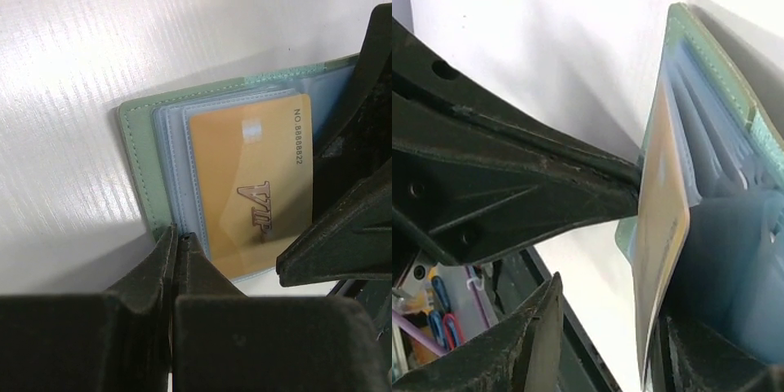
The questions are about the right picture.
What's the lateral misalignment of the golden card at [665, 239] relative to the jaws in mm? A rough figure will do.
17 mm to the right
